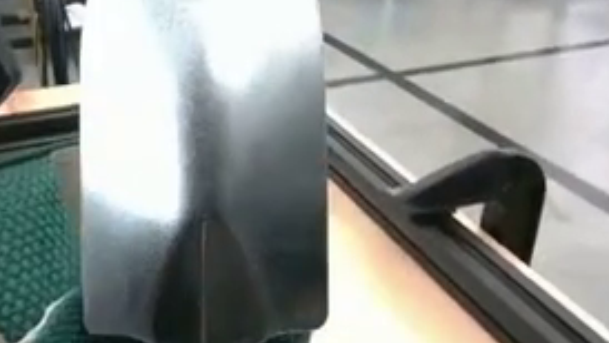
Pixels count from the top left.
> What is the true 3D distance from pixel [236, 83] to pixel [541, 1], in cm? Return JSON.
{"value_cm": 439.4}
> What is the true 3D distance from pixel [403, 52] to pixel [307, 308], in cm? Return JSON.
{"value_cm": 350.3}
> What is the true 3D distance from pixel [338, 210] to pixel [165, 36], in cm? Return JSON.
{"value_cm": 31.3}
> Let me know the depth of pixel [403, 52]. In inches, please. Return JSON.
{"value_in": 139.0}
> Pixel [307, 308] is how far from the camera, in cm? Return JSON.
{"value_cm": 9.6}
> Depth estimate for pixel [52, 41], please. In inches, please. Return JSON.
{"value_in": 46.8}
